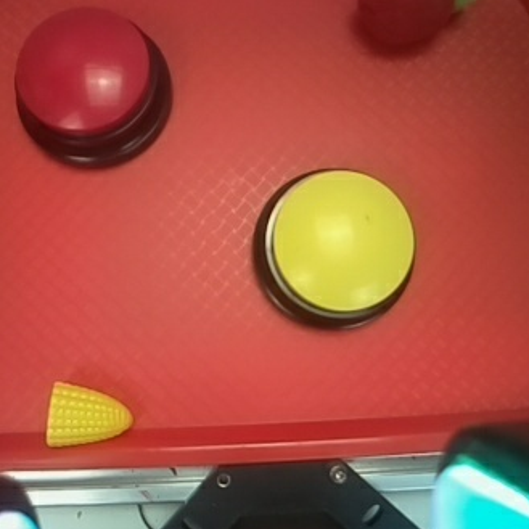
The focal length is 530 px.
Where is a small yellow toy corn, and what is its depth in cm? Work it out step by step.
Location: (86, 415)
Endpoints: (49, 413), (130, 425)
Size in the image = √((130 − 49)² + (425 − 413)²) = 82 px
Actual size ≈ 4.2 cm
Depth = focal length × actual size / size in the image = 530 × 4.2 / 82 = 27.1 cm
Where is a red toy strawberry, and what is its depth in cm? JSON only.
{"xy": [407, 2], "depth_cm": 28.8}
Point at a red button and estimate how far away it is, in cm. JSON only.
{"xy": [87, 71], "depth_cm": 27.1}
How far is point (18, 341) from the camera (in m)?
0.294
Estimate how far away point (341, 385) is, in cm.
29.8
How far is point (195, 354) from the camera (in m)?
0.297
